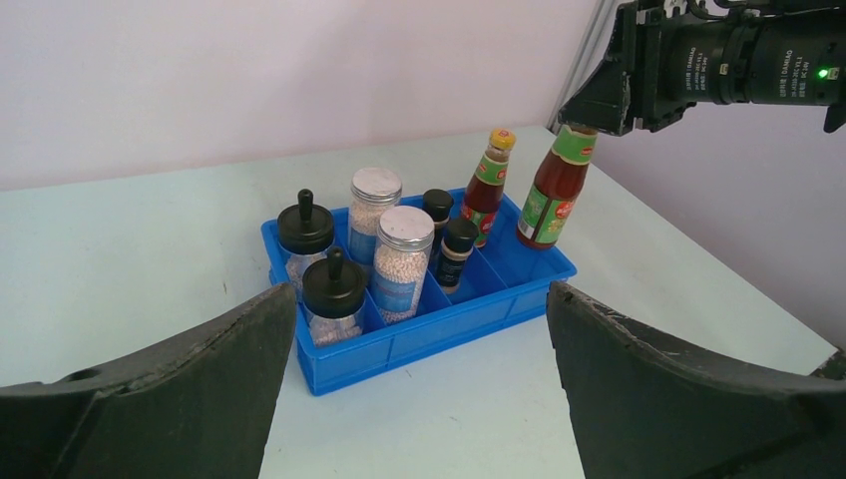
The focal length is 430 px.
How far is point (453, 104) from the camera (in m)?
0.88
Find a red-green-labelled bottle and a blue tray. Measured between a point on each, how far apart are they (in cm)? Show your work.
Red-green-labelled bottle: pixel (559, 177), depth: about 44.8 cm
Blue tray: pixel (498, 299), depth: about 49.0 cm
Difference in the image plane: about 14.6 cm
Depth difference = 49.0 - 44.8 = 4.2 cm
Distance = sqrt(difference in the image plane^2 + depth difference^2) = sqrt(14.6^2 + 4.2^2) = 15.2 cm
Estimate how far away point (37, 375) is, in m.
0.41
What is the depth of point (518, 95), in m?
0.96
